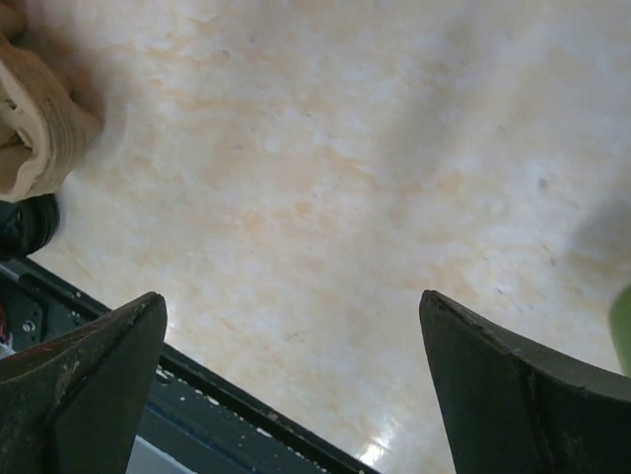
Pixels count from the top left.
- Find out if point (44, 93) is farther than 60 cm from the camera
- nope
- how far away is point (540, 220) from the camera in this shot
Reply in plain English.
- The depth is 28.9 cm.
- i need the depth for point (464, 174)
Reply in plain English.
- About 29.5 cm from the camera.
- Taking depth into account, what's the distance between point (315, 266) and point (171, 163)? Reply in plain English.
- Roughly 15.4 cm.
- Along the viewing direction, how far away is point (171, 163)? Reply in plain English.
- 36.8 cm.
